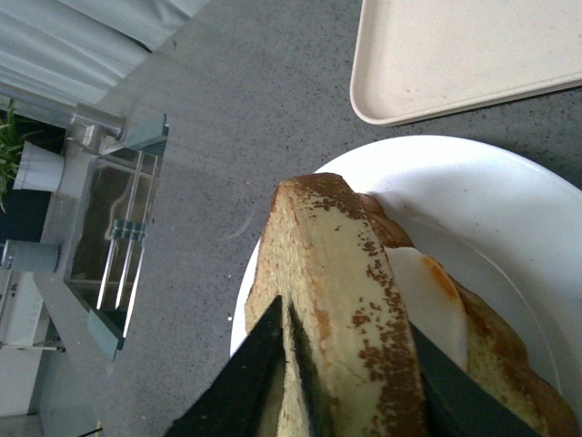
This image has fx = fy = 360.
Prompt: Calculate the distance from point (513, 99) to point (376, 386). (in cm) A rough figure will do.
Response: Straight line: 15 cm.

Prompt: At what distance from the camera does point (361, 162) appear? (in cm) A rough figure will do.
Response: Estimated at 19 cm.

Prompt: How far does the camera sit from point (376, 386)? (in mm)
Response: Around 63 mm.

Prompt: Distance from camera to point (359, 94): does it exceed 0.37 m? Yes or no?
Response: No.

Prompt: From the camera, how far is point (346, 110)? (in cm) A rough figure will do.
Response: Looks like 25 cm.

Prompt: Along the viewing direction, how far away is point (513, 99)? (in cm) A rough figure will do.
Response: Roughly 16 cm.

